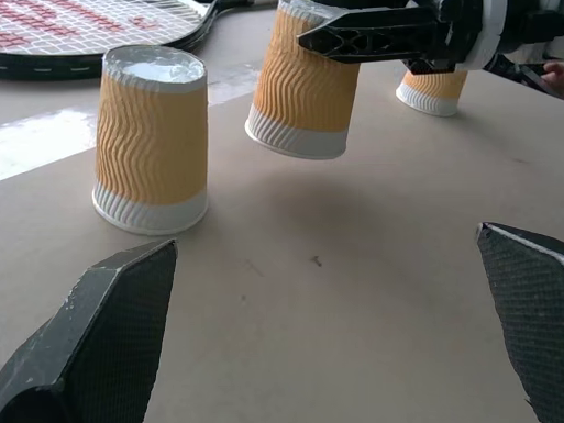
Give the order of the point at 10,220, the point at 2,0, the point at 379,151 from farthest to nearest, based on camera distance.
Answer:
the point at 2,0 > the point at 379,151 > the point at 10,220

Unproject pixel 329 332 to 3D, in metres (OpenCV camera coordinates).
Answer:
(0.023, 0.059, 0.208)

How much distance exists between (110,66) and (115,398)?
0.17 m

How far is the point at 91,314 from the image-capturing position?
0.214 feet

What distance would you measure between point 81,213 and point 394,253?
0.601 feet

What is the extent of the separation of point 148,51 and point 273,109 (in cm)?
8.5

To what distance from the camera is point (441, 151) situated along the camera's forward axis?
15.89 inches

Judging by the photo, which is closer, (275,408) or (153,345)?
(153,345)

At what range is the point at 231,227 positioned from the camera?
256mm

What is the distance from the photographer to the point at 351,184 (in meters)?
0.32

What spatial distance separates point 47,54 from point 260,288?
286 mm

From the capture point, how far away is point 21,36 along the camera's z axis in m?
0.38

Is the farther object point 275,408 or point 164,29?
point 164,29

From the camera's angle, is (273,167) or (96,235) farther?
(273,167)

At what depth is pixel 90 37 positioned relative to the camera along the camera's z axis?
0.41 metres

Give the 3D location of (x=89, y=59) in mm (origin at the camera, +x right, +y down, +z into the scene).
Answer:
(-157, -124, 360)

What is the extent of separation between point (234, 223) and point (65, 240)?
9.1 cm

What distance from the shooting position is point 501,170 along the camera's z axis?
39.6 cm

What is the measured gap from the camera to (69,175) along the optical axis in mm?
265

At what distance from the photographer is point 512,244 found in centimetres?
8.8

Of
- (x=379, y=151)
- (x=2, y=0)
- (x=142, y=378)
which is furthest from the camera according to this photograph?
(x=2, y=0)

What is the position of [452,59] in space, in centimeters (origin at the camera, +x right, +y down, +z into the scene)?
(9.8, -8.7, 25.0)
